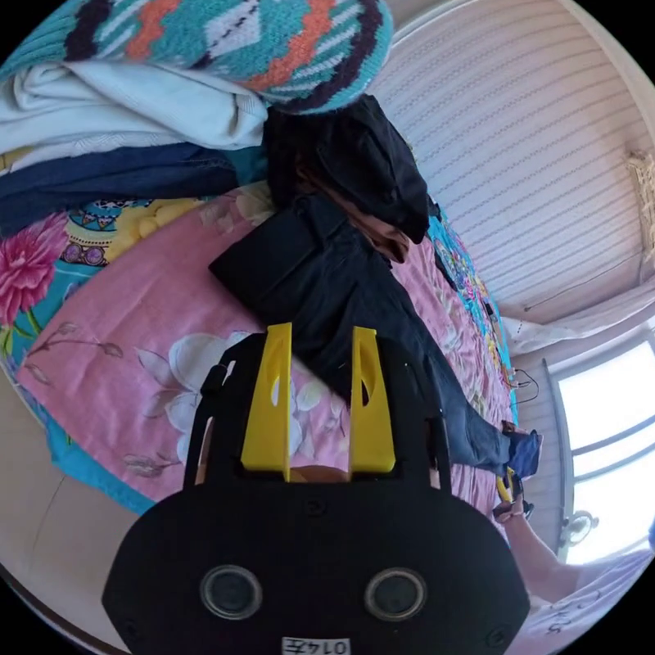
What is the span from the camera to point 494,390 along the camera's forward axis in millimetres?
789

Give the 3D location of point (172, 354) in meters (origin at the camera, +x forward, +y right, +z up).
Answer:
(0.149, -0.115, -0.020)

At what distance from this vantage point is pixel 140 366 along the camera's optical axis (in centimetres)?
13.1

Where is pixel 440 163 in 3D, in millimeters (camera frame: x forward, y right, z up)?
(1341, 842, 1215)

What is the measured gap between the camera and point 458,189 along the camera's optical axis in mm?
1421

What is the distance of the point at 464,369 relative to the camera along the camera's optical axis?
1.975 feet

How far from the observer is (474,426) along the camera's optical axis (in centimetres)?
47.9

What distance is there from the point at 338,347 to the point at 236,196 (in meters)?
0.212

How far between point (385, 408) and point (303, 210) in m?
0.210

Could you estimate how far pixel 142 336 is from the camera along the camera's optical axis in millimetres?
137

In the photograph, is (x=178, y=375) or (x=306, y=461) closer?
(x=178, y=375)

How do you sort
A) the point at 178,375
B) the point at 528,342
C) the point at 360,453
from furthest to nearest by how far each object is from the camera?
the point at 528,342 > the point at 178,375 > the point at 360,453

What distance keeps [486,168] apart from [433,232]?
1008mm

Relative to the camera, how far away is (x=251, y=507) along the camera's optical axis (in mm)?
44

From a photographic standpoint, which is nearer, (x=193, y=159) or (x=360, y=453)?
(x=360, y=453)

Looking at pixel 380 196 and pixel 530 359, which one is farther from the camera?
pixel 530 359

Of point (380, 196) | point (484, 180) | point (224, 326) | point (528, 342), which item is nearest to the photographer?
point (224, 326)

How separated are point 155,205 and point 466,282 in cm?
130.4

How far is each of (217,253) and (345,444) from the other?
23.3 cm

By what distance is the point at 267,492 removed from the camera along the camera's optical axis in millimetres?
48

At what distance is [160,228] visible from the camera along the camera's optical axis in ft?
0.552

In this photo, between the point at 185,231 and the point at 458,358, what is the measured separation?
660mm

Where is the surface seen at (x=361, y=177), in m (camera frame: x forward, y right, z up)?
(0.231, 0.039, 0.172)
